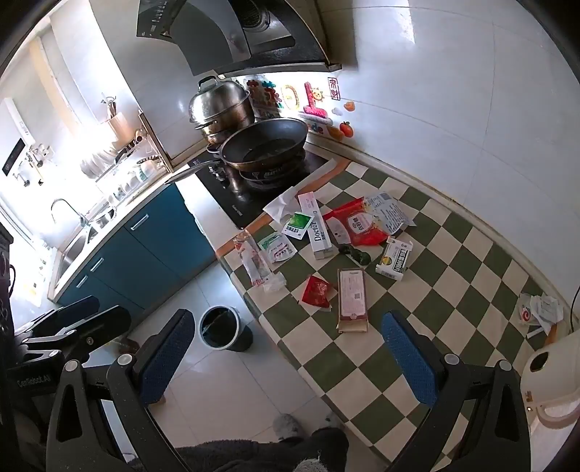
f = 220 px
What distance is the spot at (x=326, y=88) from the camera at, in m?
0.607 m
Compare the depth of the spot at (x=396, y=405) and the spot at (x=268, y=318). Which is farther?
The spot at (x=268, y=318)
I want to know how far the spot at (x=328, y=282) is from the camera. Give it in m.
0.508 m
